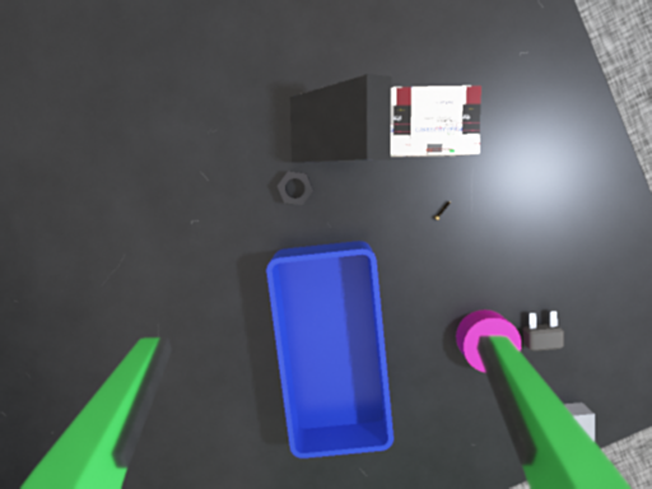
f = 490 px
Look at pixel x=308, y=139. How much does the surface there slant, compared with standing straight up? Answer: 31°.
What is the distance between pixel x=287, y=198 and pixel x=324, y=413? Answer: 9.6 inches.
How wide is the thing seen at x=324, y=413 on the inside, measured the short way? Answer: 3.8 inches.
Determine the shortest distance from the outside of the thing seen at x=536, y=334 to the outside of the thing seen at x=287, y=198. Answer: 10.4 inches.
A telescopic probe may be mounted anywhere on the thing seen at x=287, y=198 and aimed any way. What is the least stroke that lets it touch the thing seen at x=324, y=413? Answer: 1.8 inches.
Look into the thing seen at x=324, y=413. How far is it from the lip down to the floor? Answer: 1.9 inches.
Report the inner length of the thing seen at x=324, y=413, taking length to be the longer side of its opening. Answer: 7.9 inches.
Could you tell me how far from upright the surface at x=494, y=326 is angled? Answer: 89°.
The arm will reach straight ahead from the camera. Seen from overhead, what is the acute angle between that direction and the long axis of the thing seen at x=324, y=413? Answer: 10°.
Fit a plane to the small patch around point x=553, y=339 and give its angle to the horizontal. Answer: 1°.
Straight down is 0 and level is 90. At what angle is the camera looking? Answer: 9°.
